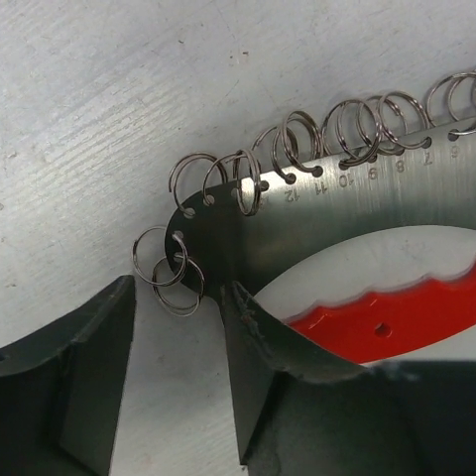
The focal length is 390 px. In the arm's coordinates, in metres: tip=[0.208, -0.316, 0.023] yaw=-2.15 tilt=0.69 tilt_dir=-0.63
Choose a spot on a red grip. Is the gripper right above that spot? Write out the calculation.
Red grip: pixel (379, 326)
Spot straight below the gripper: (178, 282)
Offset right in the image ≈ 0.084 m
Offset up in the image ≈ -0.020 m
Image right, in the arm's axes = (cos(yaw), sin(yaw)) = (cos(-2.15), sin(-2.15)) = (-0.547, -0.837)
Image up, in the arm's axes = (-sin(yaw), cos(yaw)) = (0.837, -0.547)
Move = offset right · image right + offset up · image up = 0.084 · (-0.547, -0.837) + (-0.020) · (0.837, -0.547) = (-0.063, -0.059) m
New position = tip + move = (0.208, -0.316) + (-0.063, -0.059) = (0.145, -0.375) m
Distance to move = √((-0.063)² + (-0.059)²) = 0.086 m
Lined up (within 0.02 m)? 0.086 ≥ 0.02, so no
